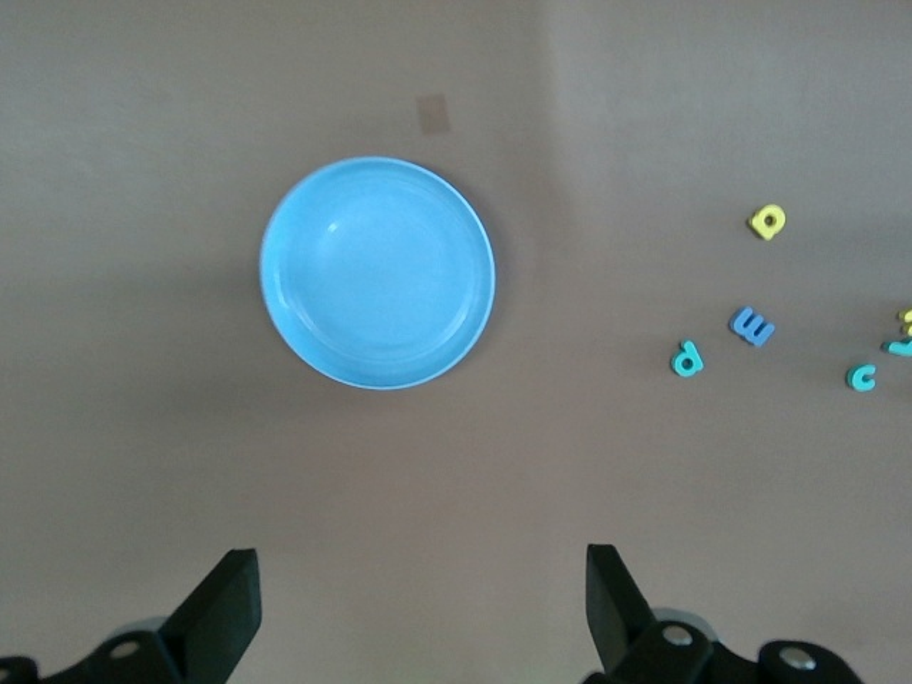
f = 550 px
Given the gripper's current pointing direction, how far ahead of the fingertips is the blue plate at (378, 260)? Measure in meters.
about 0.331 meters

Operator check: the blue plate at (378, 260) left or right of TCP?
left

